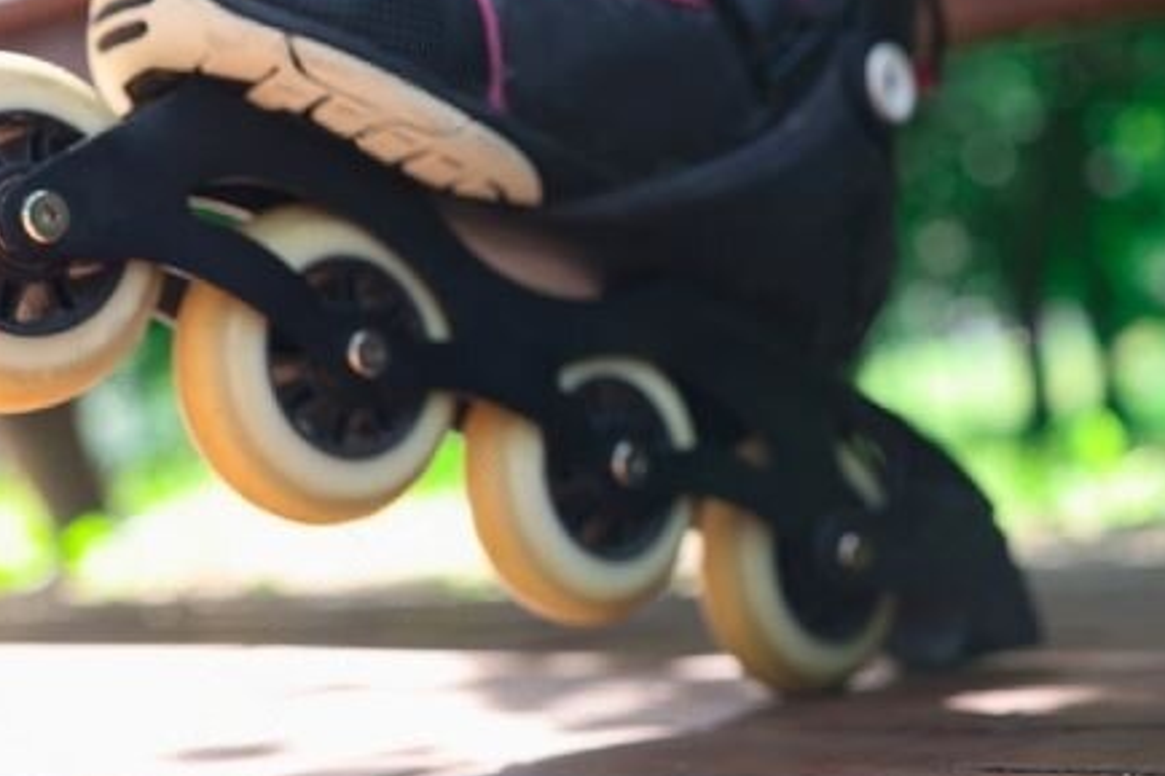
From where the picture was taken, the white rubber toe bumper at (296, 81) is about 868 mm away.
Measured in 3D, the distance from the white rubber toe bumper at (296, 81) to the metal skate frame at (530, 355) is 96 mm.
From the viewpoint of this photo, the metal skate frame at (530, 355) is 925 mm away.
